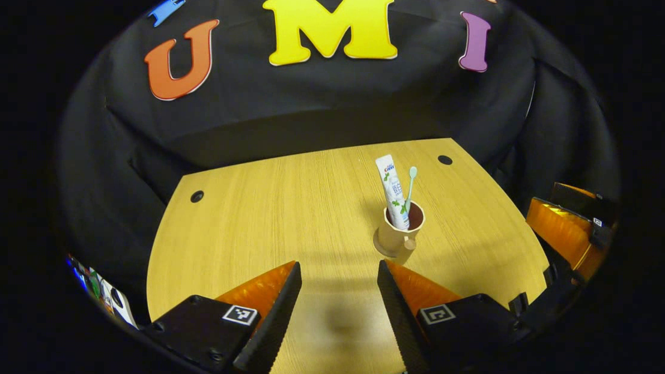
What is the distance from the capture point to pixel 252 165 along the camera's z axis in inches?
23.16

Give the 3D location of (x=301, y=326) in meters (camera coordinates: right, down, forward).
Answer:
(-0.059, 0.274, 0.247)

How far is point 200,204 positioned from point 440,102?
2.791 ft

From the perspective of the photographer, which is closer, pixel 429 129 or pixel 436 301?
pixel 436 301

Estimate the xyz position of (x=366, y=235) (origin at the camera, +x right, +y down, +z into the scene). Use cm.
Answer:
(7.0, 11.6, 38.7)

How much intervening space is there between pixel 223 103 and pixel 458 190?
691 mm

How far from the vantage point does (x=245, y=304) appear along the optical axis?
0.08 m

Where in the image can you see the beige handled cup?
[400,235]

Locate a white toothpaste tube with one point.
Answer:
(393, 193)

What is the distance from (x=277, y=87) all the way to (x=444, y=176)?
543mm

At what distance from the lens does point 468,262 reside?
0.30 metres

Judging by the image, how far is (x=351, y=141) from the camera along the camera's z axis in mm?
592

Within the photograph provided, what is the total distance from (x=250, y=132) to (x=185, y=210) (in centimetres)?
33.4

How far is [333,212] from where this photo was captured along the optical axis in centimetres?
43.8

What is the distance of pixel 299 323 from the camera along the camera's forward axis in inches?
9.88

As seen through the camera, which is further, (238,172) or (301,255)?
(238,172)

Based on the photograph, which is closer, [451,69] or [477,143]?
[451,69]

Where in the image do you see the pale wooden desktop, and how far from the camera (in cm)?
(272,226), 41.7 cm

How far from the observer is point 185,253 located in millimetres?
352

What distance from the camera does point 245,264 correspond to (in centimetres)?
34.5
